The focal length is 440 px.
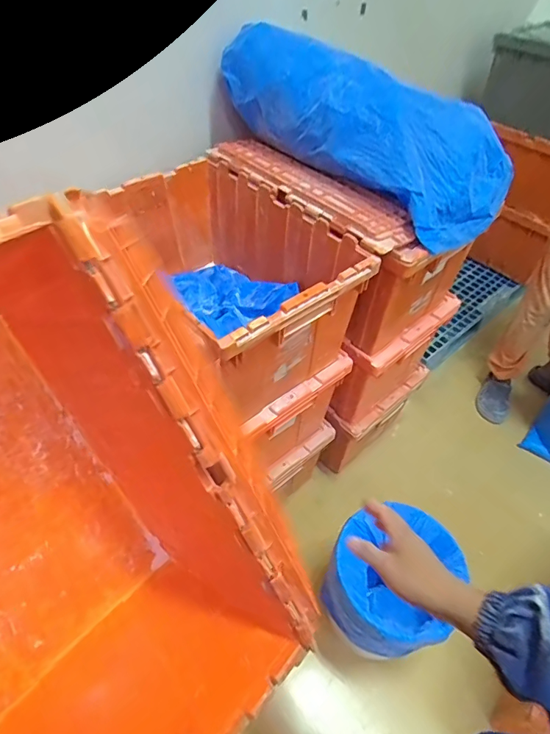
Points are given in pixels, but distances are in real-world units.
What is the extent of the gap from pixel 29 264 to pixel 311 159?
27.56 inches

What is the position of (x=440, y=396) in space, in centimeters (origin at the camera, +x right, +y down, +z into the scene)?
(65.8, 11.6, 176.1)

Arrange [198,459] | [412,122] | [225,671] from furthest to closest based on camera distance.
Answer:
[412,122], [225,671], [198,459]

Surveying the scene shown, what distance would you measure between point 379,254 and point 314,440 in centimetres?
63.0

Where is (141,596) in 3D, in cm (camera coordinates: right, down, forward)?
(-22.0, 37.8, 72.7)

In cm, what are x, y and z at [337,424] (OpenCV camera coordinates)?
(19.9, 18.2, 139.7)

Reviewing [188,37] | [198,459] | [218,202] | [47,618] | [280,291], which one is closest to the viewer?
[198,459]

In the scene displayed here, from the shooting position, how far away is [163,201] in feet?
3.809

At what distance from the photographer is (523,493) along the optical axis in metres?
1.765

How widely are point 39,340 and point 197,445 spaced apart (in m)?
0.342

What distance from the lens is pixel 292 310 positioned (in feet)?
2.570

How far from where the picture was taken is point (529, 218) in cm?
210.2

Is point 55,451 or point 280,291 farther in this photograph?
point 280,291

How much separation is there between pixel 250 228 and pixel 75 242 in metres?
0.871

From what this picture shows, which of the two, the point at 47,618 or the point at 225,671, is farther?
the point at 47,618

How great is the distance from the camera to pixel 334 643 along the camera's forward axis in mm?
1232

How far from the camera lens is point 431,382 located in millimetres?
1770

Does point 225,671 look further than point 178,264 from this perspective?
No

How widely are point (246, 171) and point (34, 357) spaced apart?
0.708m

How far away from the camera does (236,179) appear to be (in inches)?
44.19

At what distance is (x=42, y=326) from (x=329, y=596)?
995 millimetres

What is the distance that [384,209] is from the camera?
38.05 inches

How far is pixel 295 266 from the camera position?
110.4 centimetres
